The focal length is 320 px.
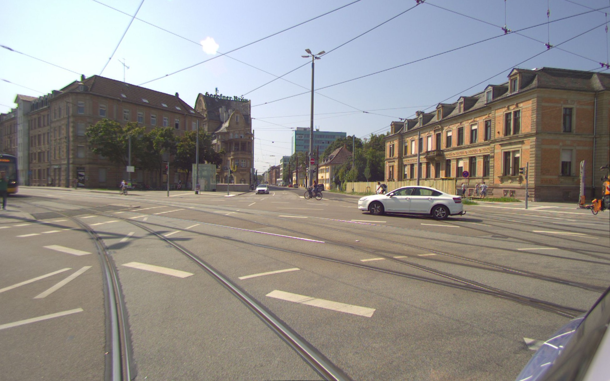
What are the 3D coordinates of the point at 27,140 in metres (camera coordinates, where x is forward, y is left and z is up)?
(66.59, 57.72, 9.37)

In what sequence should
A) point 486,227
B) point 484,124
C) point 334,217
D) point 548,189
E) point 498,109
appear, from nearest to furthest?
point 486,227 < point 334,217 < point 548,189 < point 498,109 < point 484,124

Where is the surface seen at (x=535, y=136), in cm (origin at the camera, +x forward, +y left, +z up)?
(3121, -2320, 478)

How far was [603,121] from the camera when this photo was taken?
103 feet

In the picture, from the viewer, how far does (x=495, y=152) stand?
119 feet

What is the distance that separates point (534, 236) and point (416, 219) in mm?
4337

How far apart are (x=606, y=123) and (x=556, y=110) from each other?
203 inches

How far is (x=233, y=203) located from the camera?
2141cm

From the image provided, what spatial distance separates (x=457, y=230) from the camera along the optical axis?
10324 millimetres

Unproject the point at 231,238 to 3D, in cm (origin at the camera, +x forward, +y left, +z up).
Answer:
(829, 184, -132)

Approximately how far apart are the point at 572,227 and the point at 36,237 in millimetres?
16756

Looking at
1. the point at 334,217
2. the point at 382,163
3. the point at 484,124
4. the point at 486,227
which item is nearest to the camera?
the point at 486,227

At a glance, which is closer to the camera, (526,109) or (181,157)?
(526,109)

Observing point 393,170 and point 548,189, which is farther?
point 393,170

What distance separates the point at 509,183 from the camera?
34241mm

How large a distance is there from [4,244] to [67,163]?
179 feet

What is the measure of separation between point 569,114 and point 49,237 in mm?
41670

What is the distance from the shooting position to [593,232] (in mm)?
10115

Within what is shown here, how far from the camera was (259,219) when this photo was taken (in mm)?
12490

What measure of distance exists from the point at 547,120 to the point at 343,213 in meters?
28.3

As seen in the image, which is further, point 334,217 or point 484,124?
point 484,124

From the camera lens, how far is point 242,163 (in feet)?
260

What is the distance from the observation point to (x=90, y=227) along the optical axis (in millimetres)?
9952
